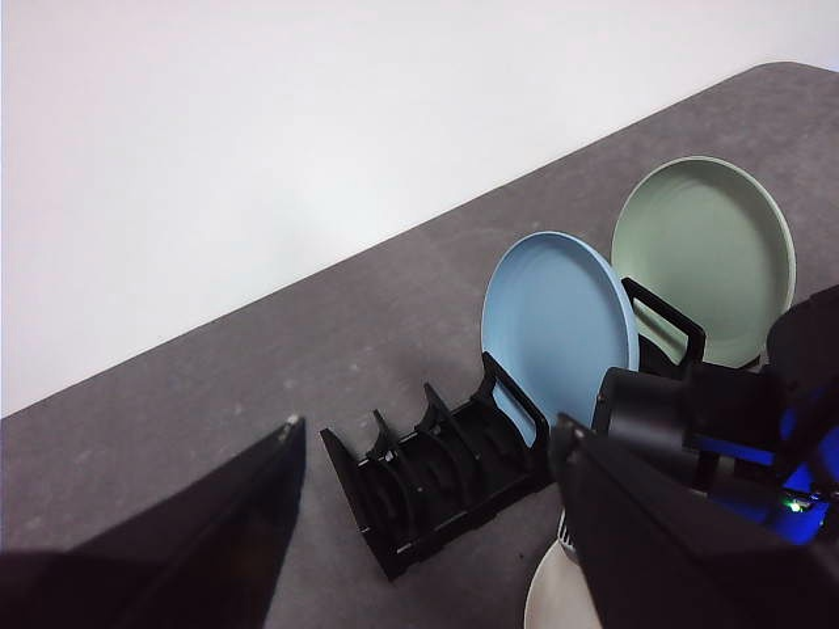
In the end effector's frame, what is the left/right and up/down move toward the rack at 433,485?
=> In the gripper's own frame, pointing the fingers straight at the rack at 433,485 calls for a shift of 3 mm right and 269 mm down.
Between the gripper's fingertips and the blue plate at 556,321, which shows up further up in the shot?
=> In the shot, the blue plate at 556,321 appears further up.
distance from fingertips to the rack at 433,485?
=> The gap is 440 mm.
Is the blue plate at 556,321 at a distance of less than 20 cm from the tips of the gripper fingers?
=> No.
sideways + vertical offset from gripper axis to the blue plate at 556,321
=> Move the gripper 117 mm right and 125 mm down.
